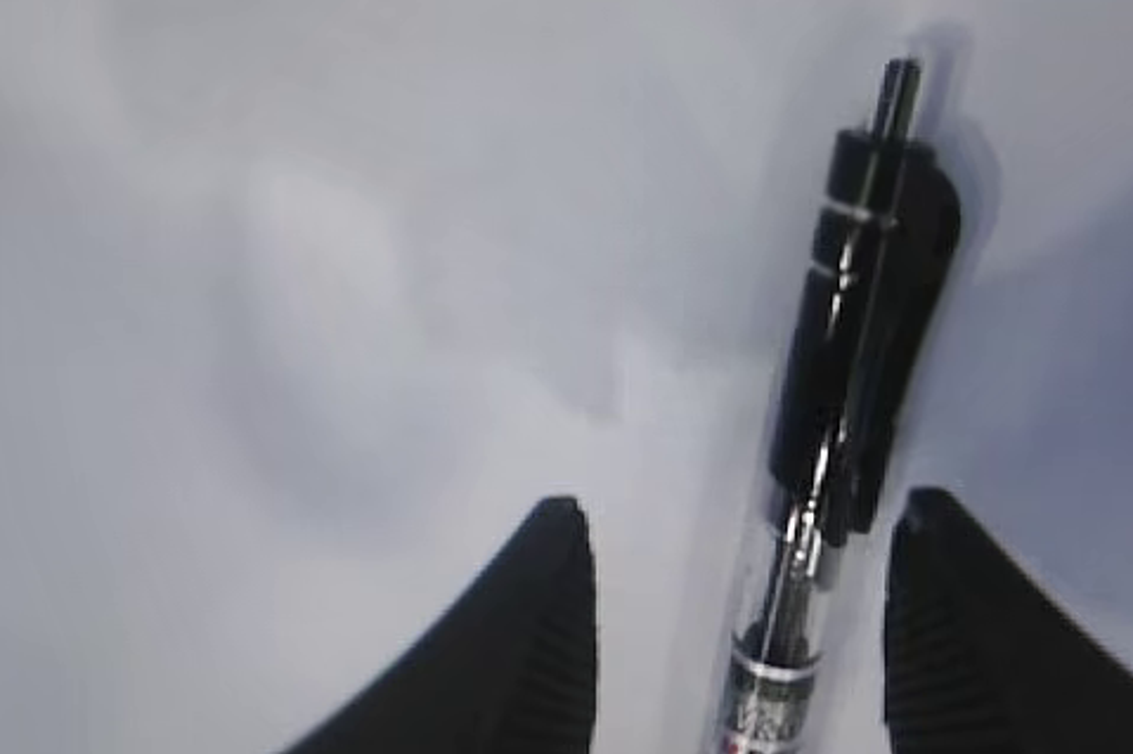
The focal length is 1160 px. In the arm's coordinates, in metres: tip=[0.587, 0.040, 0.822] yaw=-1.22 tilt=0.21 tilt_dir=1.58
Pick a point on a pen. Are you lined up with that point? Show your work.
Pen: at (845, 426)
Going straight down, the gripper lands at: (759, 437)
Gap right in the image ≈ 0.010 m
Gap up in the image ≈ 0.004 m
Image right, in the arm's axes = (cos(yaw), sin(yaw)) = (cos(-1.22), sin(-1.22)) = (0.344, -0.939)
Image up, in the arm's axes = (-sin(yaw), cos(yaw)) = (0.939, 0.344)
Move = gap right × image right + gap up × image up = 0.010 × (0.344, -0.939) + 0.004 × (0.939, 0.344) = (0.007, -0.008) m
Target = tip + move = (0.587, 0.040) + (0.007, -0.008) = (0.594, 0.032) m
Distance to move = √(0.007² + (-0.008)²) = 0.011 m
Lined up (within 0.02 m)? 0.011 < 0.02, so yes
